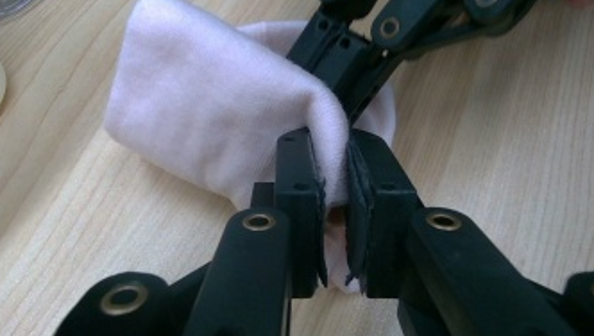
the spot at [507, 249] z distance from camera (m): 0.122
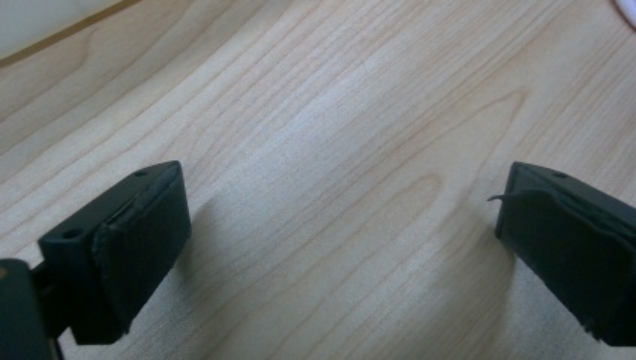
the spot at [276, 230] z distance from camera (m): 0.096
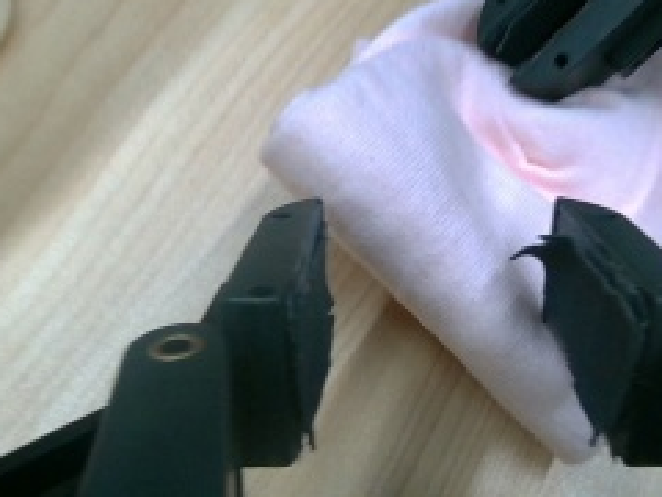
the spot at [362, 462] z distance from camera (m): 0.113
